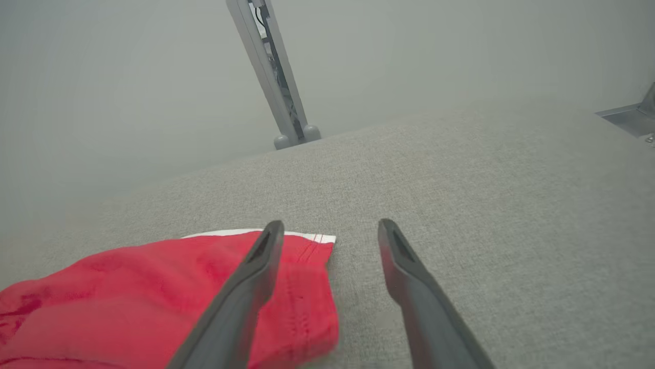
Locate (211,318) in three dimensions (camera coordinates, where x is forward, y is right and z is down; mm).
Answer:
(65, -30, 29)

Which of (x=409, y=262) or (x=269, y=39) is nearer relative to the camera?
(x=409, y=262)

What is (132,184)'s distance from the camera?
0.628 m

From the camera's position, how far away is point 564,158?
21.4 cm

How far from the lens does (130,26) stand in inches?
16.32

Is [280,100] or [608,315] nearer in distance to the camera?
[608,315]

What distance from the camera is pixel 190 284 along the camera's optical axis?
16.6 centimetres

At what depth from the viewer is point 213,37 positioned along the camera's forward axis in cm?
44.6

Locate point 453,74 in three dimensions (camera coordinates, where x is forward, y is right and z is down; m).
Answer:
(0.549, 0.278, -0.290)

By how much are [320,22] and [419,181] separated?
40.5 cm

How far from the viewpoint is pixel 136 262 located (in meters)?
0.184

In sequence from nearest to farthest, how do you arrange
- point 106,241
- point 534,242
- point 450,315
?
point 450,315, point 534,242, point 106,241

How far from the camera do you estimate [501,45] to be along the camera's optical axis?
0.514 metres

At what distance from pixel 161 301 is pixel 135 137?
544 millimetres

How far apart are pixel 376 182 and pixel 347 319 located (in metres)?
0.126

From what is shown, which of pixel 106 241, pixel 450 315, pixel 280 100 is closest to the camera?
pixel 450 315

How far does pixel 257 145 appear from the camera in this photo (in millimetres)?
606

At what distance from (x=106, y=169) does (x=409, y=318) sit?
0.766m

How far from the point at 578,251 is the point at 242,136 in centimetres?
59.1

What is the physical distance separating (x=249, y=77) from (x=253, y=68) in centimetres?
1.7

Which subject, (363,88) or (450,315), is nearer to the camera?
(450,315)

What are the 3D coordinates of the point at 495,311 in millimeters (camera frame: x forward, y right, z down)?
(140, 95, 60)

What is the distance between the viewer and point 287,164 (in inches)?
11.68
